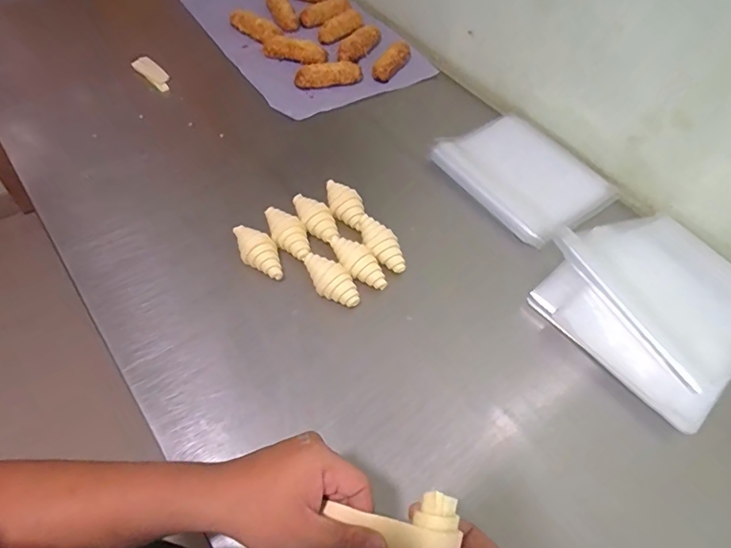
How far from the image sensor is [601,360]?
24.51 inches

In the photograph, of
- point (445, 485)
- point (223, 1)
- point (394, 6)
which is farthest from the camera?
point (394, 6)

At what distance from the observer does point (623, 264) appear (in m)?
0.69

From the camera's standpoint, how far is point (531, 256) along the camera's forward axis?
2.443ft

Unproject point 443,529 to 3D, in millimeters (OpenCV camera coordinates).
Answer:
(53, 173, 324)

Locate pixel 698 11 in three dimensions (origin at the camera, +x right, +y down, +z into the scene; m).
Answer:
(0.437, -0.346, 0.632)

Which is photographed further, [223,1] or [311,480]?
[223,1]

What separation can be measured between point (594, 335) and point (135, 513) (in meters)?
0.55

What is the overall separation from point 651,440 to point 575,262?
24.7cm

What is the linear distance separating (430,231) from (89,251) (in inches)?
19.76

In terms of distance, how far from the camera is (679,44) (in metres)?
0.66

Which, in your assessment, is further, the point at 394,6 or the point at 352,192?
the point at 394,6

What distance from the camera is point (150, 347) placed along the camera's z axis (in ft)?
1.99

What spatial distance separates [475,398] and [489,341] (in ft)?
0.29

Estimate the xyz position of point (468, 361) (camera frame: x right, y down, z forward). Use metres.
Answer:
(0.136, 0.116, 0.637)

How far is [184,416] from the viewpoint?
0.56 m

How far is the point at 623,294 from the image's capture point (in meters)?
0.66

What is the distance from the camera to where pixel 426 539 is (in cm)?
32.2

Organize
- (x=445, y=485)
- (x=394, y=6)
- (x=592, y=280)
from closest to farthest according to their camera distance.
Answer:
(x=445, y=485) → (x=592, y=280) → (x=394, y=6)

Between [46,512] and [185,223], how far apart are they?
0.48 metres

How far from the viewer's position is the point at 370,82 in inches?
38.77

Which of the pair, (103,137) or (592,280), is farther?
(103,137)

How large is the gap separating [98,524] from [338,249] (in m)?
0.43
